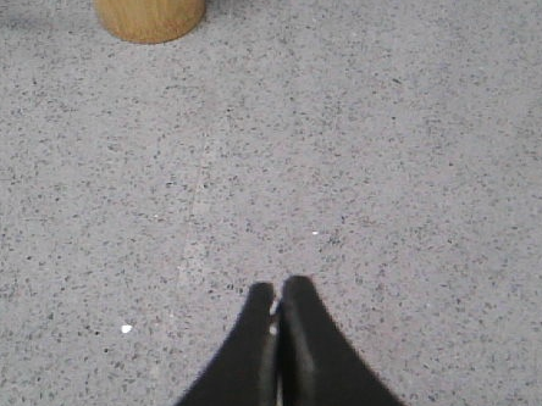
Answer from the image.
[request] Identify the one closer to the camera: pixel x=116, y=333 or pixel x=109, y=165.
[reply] pixel x=116, y=333
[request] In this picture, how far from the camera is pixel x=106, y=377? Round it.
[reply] 30 cm
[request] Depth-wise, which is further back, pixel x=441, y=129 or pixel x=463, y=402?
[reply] pixel x=441, y=129
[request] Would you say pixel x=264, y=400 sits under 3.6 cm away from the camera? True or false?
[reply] false
